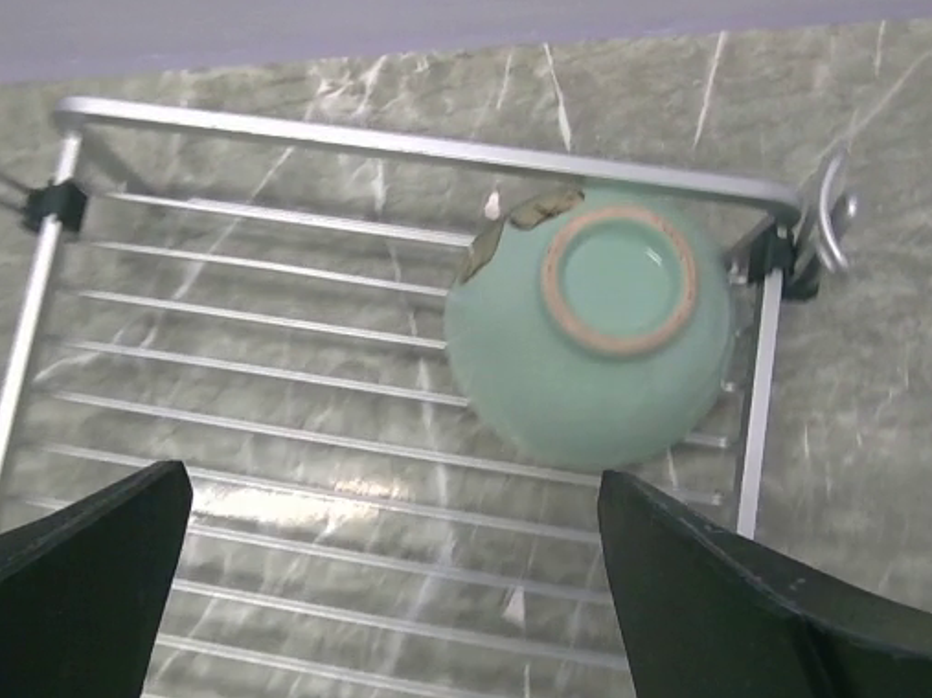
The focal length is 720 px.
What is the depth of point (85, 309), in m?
0.37
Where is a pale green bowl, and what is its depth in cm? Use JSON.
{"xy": [589, 318], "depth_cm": 24.3}
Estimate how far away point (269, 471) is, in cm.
34.9
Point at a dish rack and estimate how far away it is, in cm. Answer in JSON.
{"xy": [392, 651], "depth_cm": 33.3}
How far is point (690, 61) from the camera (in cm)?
36.8
